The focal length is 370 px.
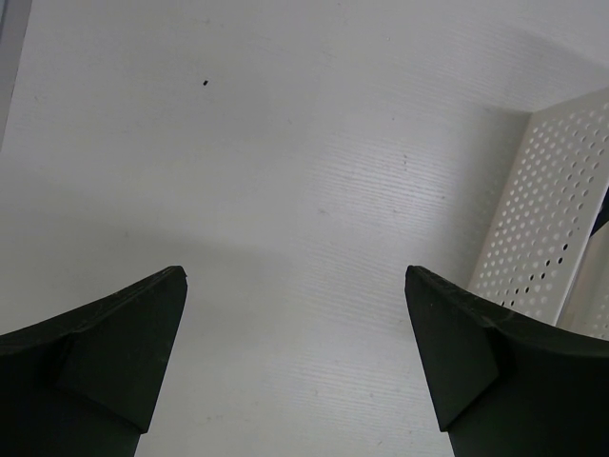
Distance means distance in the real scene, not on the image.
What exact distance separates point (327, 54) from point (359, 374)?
0.266m

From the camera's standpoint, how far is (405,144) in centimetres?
30.8

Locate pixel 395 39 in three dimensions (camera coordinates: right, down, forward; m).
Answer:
(0.072, -0.158, 0.301)

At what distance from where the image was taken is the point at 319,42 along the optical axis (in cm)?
29.5

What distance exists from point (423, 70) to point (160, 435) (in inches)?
14.59

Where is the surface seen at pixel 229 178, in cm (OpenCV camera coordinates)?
(-6.1, -4.4, 29.5)

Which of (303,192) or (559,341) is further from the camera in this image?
(303,192)

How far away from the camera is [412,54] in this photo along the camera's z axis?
303mm

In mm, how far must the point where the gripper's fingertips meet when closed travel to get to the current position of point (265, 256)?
155

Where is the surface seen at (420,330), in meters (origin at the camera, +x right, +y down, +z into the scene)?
(0.040, 0.035, 0.132)

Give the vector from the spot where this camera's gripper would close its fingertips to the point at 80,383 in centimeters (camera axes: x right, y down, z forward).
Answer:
(-4.5, 1.7, -6.7)

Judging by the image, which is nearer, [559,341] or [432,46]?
[559,341]

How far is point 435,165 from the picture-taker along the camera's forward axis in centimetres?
31.1

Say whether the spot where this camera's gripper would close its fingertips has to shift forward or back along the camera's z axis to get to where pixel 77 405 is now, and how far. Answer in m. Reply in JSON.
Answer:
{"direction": "back", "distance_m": 0.068}

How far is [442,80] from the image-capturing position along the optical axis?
0.307 m

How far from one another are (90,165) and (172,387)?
0.187m

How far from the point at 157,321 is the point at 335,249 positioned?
0.650 feet

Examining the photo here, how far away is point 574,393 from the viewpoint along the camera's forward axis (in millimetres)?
56

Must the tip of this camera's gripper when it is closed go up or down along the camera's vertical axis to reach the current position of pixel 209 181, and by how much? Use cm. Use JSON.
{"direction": "up", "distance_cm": 5.8}

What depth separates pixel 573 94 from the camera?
1.049 ft

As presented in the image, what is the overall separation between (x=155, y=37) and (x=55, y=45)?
7.3cm

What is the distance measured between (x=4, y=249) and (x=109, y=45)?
0.175 metres

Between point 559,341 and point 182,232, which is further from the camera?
point 182,232

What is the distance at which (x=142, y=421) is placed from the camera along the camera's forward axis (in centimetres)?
11.2

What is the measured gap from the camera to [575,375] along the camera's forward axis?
0.184 ft
